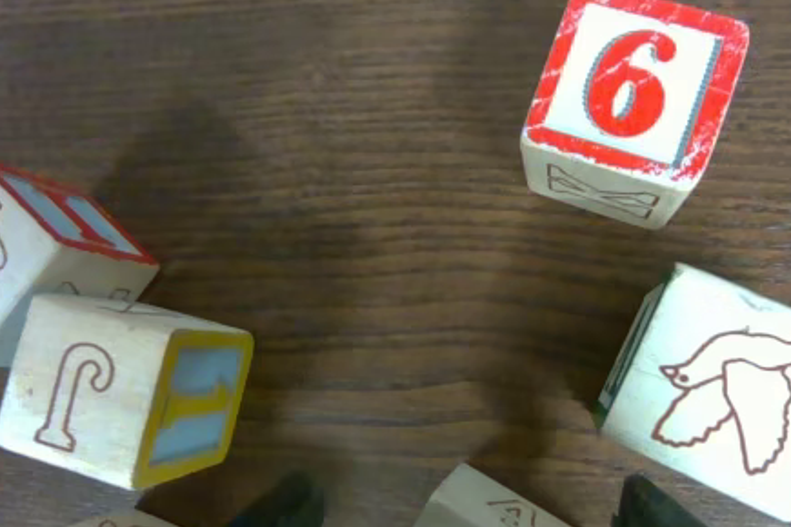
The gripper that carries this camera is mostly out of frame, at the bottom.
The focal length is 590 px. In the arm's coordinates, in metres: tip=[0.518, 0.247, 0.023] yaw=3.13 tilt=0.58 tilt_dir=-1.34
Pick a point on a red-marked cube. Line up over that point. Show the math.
Red-marked cube: pixel (628, 109)
Going straight down, the gripper lands at: (462, 504)
Offset right in the picture ≈ 0.027 m
Offset up in the picture ≈ 0.063 m
Picture right, in the arm's axes = (cos(yaw), sin(yaw)) = (cos(3.13), sin(3.13)) = (-1.000, 0.012)
Picture up, in the arm's axes = (-sin(yaw), cos(yaw)) = (-0.012, -1.000)
Move = offset right * picture right + offset up * picture up = 0.027 * (-1.000, 0.012) + 0.063 * (-0.012, -1.000) = (-0.028, -0.063) m
Goal = tip + move = (0.518, 0.247) + (-0.028, -0.063) = (0.490, 0.184) m
Distance to move = sqrt((-0.028)^2 + (-0.063)^2) = 0.069 m
Lined up to begin with (within 0.02 m)? 0.069 >= 0.02, so no
